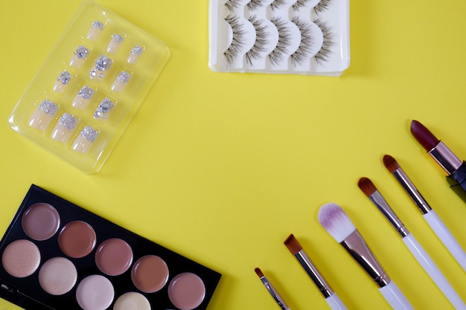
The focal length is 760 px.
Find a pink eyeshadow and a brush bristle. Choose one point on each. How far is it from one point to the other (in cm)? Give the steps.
Pink eyeshadow: pixel (114, 256), depth ~ 51.7 cm
Brush bristle: pixel (336, 221), depth ~ 52.1 cm
Gap across the image ~ 15.3 cm
Depth gap = 52.1 - 51.7 = 0.4 cm
Distance = sqrt(gap across the image**2 + depth gap**2) = sqrt(15.3**2 + 0.4**2) = 15.3 cm
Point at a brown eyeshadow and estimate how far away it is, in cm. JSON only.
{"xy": [77, 239], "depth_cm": 51.5}
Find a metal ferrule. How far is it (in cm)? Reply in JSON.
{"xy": [365, 258], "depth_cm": 51.9}
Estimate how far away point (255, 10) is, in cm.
52.9
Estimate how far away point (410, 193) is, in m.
0.529
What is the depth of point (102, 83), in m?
0.520
